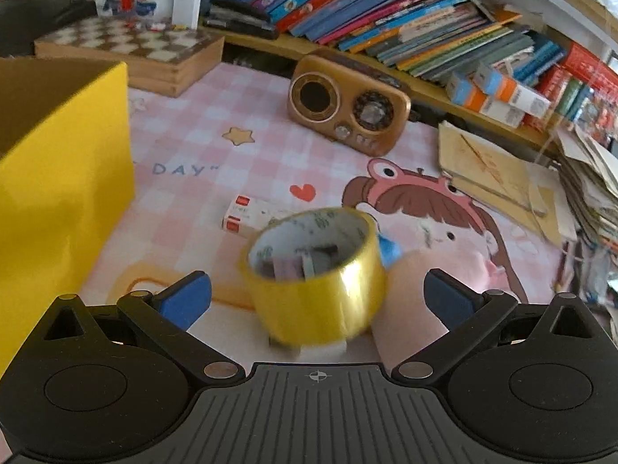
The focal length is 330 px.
When you look at this photo, can you tell me which of the two, the open yellow box at (47, 193) or the small red-and-white box at (252, 219), is positioned farther away from the camera that took it? small red-and-white box
The gold tape roll at (317, 288) — how wide is it in reality in centimetres? Roughly is fine. 8
Is the gold tape roll at (317, 288) or is the wooden chessboard box at (136, 50) the farther one from the camera? wooden chessboard box
How long is the brown retro radio at (350, 112) at its longest point in centimetres? Roughly is fine. 14
How far off is the open yellow box at (47, 193) from the small red-and-white box at (252, 219) in centimetres? Roughly is fine. 15
Estimate how far from the lens the brown retro radio at (350, 112) is. (in centimetres) Roughly is fine. 36
